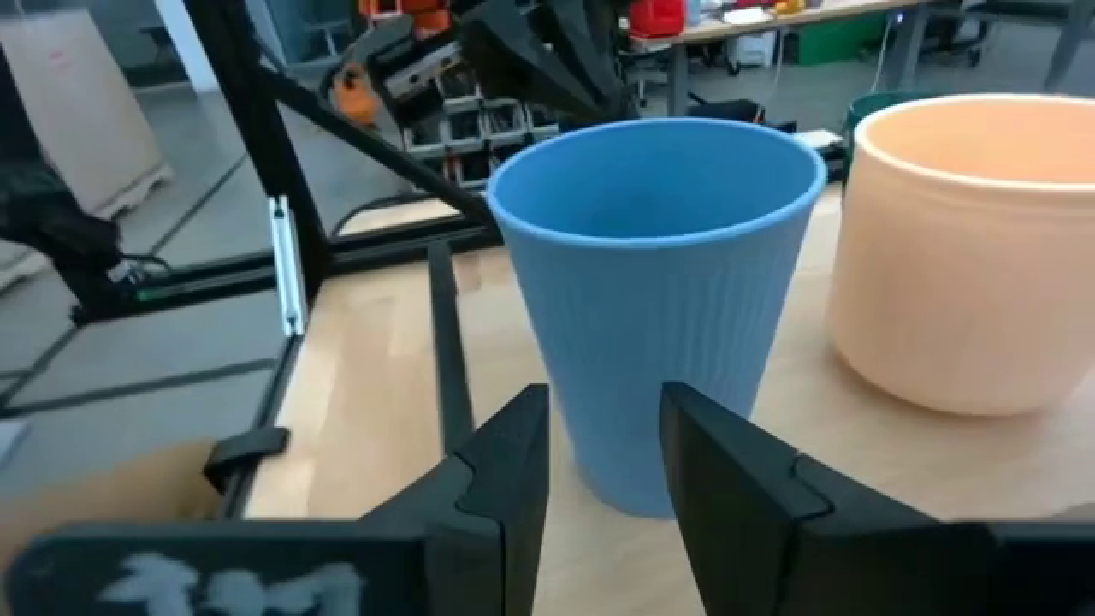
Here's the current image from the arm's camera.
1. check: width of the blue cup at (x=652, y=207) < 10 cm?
yep
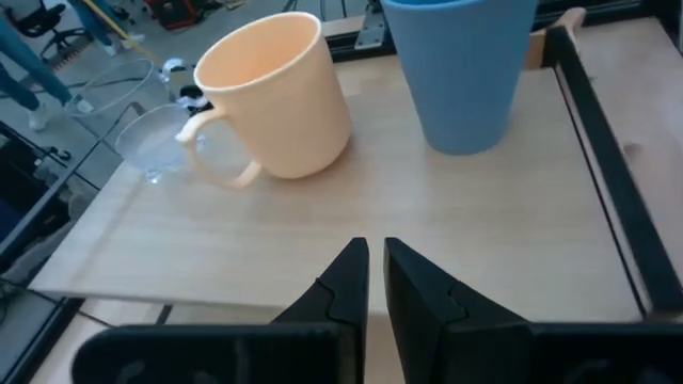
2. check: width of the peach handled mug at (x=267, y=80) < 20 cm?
yep
